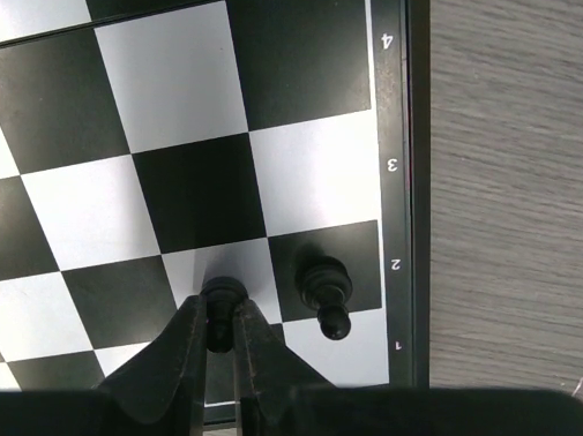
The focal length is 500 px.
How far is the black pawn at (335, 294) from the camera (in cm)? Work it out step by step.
Physical size ≈ 1.3 cm
Opposite edges: (311, 307), (351, 287)
Size in pixels = √((351 - 311)² + (307 - 287)²) = 45 px
Depth = focal length × physical size / size in pixels = 500 × 1.3 / 45 = 14.4 cm
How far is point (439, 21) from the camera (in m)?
0.13
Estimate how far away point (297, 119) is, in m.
0.13
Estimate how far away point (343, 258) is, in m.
0.15
